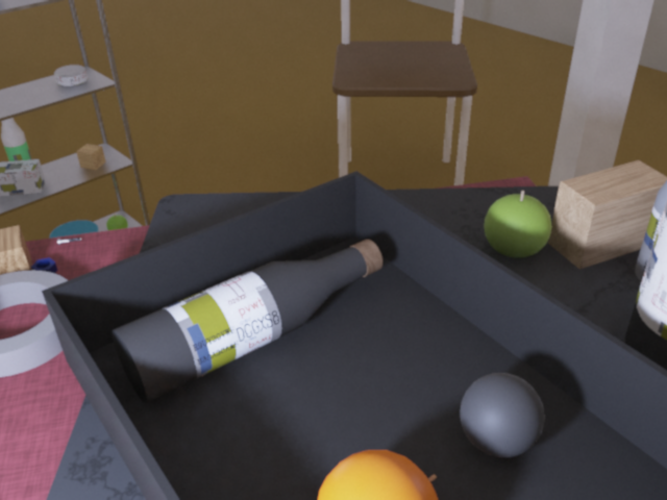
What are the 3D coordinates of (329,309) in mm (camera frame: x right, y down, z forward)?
(-3, 53, 604)

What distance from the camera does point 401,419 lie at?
0.50 metres

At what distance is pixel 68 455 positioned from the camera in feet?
1.60

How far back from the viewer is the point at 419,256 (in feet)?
2.02

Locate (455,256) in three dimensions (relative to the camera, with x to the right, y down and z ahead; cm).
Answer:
(10.3, 0.6, 57.0)

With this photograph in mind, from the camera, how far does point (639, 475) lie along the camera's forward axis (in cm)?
45.8

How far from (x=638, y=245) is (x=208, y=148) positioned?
7.392 ft

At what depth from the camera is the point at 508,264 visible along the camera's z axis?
25.86 inches

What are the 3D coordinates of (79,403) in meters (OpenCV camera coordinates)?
(-0.196, 0.119, 0.530)

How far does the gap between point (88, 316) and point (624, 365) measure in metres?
0.41

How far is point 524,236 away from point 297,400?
26.4 cm

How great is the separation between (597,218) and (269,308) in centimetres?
31.1

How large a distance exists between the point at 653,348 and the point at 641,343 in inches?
0.50

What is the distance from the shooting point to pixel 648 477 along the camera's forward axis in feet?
1.50

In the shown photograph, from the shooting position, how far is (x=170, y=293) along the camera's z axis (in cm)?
58.8

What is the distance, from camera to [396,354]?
557 mm

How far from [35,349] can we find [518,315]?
0.39m

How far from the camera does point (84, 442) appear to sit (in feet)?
1.63
